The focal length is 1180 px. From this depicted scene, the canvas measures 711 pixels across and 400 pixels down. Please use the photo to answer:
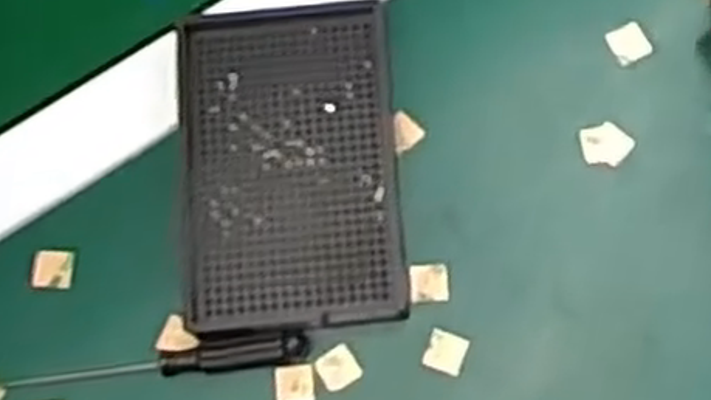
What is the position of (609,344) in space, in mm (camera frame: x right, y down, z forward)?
(106, 61, 490)

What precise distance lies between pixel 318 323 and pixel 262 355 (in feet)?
0.092

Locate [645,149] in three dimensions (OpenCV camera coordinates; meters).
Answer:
(0.126, -0.022, 0.504)

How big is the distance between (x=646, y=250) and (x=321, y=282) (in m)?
0.137

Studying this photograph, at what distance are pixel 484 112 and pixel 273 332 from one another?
5.15 inches

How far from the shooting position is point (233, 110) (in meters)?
0.514

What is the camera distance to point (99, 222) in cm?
52.6

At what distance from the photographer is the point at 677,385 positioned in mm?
480

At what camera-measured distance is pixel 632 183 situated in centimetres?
50.0

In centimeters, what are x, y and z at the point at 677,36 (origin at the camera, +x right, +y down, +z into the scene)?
(14.3, -7.3, 51.3)

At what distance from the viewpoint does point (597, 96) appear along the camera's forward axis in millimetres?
514

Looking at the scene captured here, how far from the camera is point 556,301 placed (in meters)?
0.498

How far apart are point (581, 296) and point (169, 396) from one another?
0.576 feet

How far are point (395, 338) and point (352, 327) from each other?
0.74 inches

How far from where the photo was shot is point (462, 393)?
0.494 meters

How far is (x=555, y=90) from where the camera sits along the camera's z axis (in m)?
0.516

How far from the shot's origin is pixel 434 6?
528 millimetres
